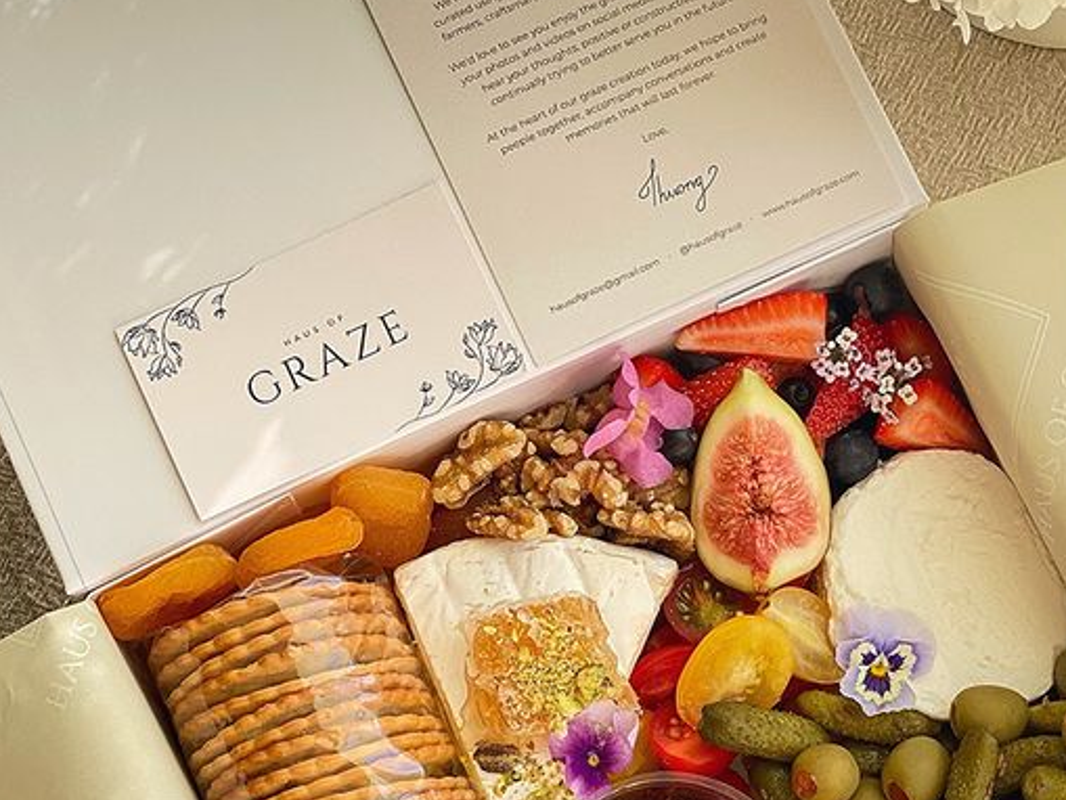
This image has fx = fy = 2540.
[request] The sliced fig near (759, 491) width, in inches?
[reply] 1.3 in.
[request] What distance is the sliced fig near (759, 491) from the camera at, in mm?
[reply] 648 mm.
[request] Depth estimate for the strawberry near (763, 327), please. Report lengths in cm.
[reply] 65.4 cm.
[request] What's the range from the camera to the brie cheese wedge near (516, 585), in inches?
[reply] 25.2 in.
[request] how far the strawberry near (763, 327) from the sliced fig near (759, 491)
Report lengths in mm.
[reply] 42 mm.
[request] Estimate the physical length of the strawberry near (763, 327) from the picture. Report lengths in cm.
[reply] 3.9 cm.
